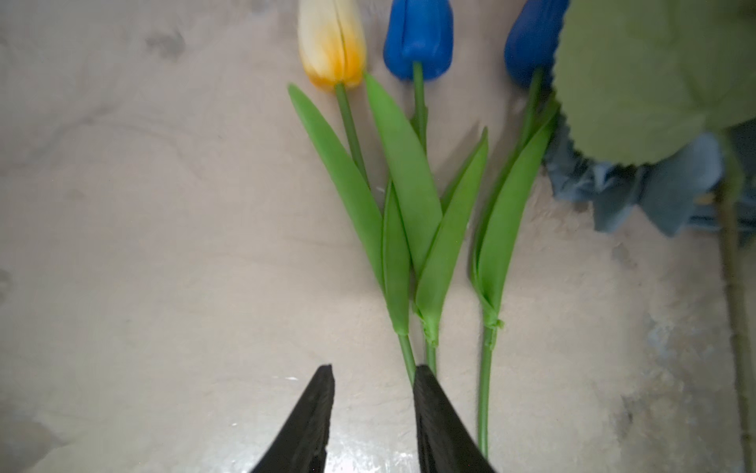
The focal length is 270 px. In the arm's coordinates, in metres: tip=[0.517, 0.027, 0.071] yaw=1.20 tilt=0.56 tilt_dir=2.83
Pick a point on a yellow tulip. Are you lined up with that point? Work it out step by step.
Yellow tulip: pixel (331, 44)
Spot straight below the gripper: (374, 342)
Error right in the image ≈ -0.018 m
Error up in the image ≈ 0.131 m
Image right, in the arm's axes = (cos(yaw), sin(yaw)) = (cos(1.20), sin(1.20)) = (0.362, 0.932)
Image up, in the arm's axes = (-sin(yaw), cos(yaw)) = (-0.932, 0.362)
Move = error right × image right + error up × image up = -0.018 × (0.362, 0.932) + 0.131 × (-0.932, 0.362) = (-0.129, 0.031) m
Goal = tip + move = (0.517, 0.027) + (-0.129, 0.031) = (0.388, 0.058) m
Distance to move = √((-0.129)² + 0.031²) = 0.133 m
Lined up (within 0.02 m)? 0.133 ≥ 0.02, so no
